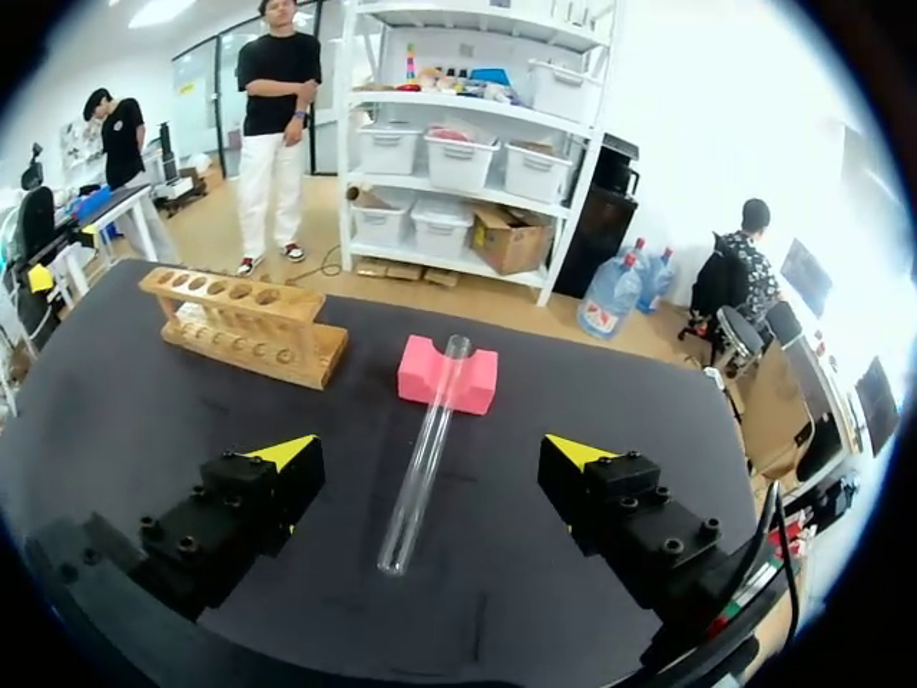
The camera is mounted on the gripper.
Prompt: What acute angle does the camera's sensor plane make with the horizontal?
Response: 44°.

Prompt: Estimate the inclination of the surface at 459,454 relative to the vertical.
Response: 90°.

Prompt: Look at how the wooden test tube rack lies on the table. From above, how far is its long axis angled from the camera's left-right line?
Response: 5°.

